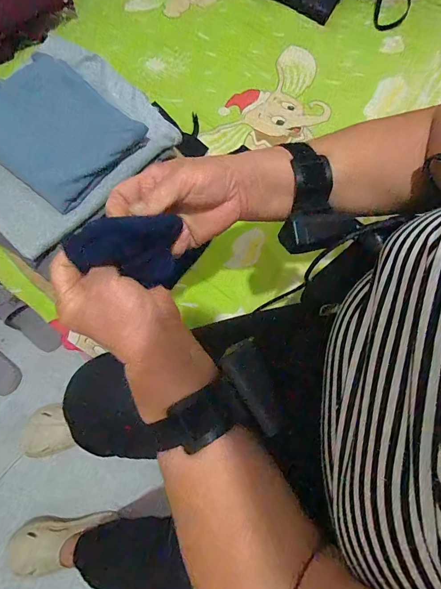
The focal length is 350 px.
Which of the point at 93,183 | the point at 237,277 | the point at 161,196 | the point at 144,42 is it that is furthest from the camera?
the point at 144,42

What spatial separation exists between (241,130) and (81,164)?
33.7 cm

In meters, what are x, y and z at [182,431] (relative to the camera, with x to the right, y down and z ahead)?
(-0.027, 0.096, 0.254)

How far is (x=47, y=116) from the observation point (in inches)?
17.30

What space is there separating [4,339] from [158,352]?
3.387 feet

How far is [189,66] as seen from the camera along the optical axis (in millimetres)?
711

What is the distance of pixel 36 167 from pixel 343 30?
0.706 m

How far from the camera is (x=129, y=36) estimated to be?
2.408 ft

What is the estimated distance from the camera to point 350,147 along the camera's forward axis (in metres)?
0.329

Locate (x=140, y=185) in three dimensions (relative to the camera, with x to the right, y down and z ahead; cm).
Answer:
(-7.1, -9.7, 30.2)

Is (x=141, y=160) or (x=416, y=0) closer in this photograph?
(x=141, y=160)

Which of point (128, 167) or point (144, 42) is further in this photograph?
point (144, 42)

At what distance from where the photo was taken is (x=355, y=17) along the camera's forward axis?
2.409ft

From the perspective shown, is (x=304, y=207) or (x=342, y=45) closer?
(x=304, y=207)

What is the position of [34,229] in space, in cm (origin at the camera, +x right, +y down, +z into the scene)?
(-22.6, -8.1, 42.0)

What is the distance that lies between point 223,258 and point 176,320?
0.277 meters

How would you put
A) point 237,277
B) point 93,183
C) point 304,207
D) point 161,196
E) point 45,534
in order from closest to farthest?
point 161,196 → point 304,207 → point 93,183 → point 237,277 → point 45,534

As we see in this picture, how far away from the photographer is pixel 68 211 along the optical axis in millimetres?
432

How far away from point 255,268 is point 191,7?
0.659 metres

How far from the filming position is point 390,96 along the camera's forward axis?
25.53 inches

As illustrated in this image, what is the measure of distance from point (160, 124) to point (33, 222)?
217 mm

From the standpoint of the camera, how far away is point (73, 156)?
43.3cm

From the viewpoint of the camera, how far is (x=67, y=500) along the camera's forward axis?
1.065 m
